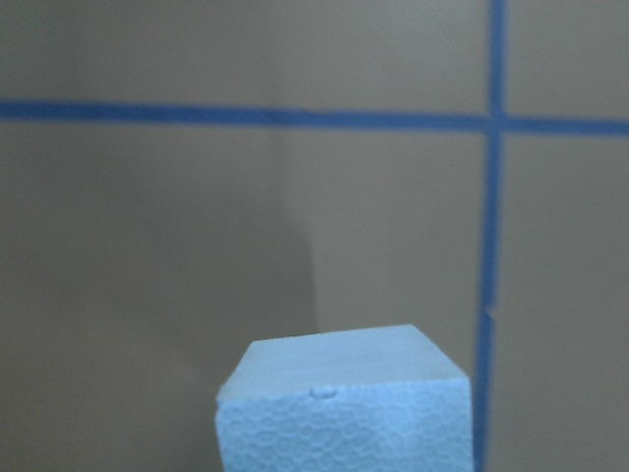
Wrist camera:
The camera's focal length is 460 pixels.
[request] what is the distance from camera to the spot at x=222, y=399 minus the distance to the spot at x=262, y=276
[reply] About -5 in.
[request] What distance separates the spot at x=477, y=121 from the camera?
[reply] It's about 10 in away.
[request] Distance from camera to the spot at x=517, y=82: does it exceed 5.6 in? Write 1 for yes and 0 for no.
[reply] 1
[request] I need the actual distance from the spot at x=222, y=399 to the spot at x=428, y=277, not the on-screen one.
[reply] It comes to 6 in.
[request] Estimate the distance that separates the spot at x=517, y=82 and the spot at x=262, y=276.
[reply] About 7 in, straight-line.
